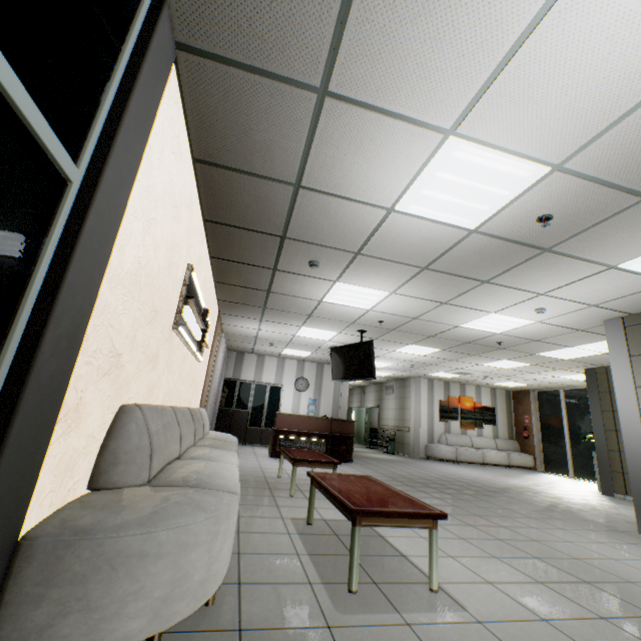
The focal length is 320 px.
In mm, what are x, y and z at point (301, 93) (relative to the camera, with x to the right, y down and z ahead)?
(-130, -1595, 2254)

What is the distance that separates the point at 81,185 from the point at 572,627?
381 centimetres

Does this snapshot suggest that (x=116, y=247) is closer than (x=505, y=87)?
Yes

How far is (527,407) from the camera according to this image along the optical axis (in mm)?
14016

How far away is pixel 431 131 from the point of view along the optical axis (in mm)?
2438

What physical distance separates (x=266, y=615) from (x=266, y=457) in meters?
7.24

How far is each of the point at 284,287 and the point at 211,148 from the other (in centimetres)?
306

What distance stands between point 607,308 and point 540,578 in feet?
14.5

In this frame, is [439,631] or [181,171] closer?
[439,631]

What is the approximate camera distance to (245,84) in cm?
223

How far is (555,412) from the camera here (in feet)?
42.4

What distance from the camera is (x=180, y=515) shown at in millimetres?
1600

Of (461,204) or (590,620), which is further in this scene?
(461,204)

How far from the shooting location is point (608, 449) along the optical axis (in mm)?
8367

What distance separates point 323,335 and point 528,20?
725 cm

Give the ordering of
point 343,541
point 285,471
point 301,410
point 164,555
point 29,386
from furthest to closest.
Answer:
point 301,410 > point 285,471 > point 343,541 > point 164,555 > point 29,386

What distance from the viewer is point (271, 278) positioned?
5422 millimetres

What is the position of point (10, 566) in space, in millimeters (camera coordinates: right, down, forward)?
(-1168, 927, 1208)

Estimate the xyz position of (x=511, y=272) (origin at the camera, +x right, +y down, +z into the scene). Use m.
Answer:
(2.61, -0.65, 4.38)

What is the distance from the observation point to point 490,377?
1213 cm

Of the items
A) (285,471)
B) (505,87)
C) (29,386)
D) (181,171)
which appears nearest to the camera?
(29,386)

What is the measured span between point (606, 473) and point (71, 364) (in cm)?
1155

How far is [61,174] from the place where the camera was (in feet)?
4.37
